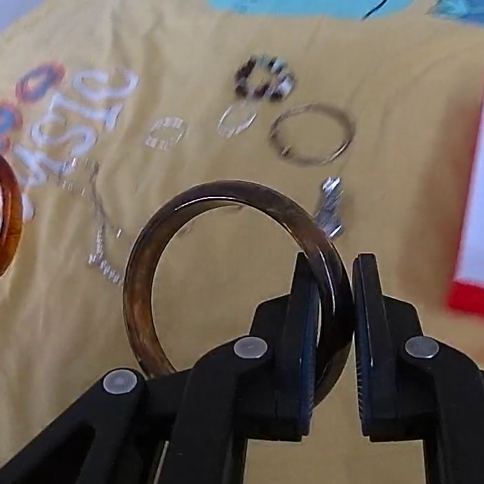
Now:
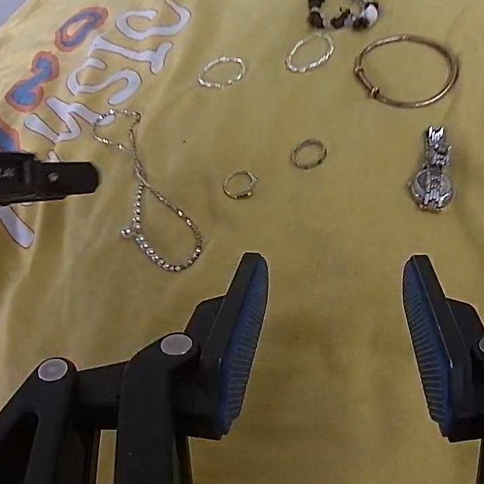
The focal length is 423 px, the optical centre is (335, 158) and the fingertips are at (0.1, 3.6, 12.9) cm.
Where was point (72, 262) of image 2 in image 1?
[47, 285]
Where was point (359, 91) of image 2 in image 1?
[274, 151]
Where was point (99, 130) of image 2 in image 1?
[63, 177]
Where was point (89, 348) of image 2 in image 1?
[63, 355]
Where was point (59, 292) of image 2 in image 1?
[34, 310]
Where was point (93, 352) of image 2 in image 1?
[66, 358]
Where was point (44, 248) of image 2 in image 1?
[20, 274]
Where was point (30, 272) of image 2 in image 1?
[9, 294]
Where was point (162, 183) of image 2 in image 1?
[119, 222]
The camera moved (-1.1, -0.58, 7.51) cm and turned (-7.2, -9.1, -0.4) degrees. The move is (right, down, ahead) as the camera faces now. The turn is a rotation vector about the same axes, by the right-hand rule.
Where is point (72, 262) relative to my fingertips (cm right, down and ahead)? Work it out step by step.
In image 1: (47, 285)
Lens distortion: too large to triangulate
Depth ≈ 22.6 cm
Right of the camera ≈ -16.8 cm
Down from the camera ≈ 6.6 cm
Offset = (right, down, depth) − fingertips = (-16.8, 6.6, 22.6) − (0.1, 3.6, 12.9) = (-16.9, 3.0, 9.7) cm
Is that point where the fingertips would close? no
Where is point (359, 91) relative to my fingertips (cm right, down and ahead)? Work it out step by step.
In image 1: (274, 151)
Lens distortion: too large to triangulate
Depth ≈ 27.6 cm
Right of the camera = (x − centre x) × depth ÷ focal length = (359 − 335) × 27.6 ÷ 423 = 1.6 cm
Down from the camera = (y − centre y) × depth ÷ focal length = (91 − 158) × 27.6 ÷ 423 = -4.4 cm
Offset = (right, down, depth) − fingertips = (1.6, -4.4, 27.6) − (0.1, 3.6, 12.9) = (1.5, -8.0, 14.7) cm
Is that point where the fingertips would close? no
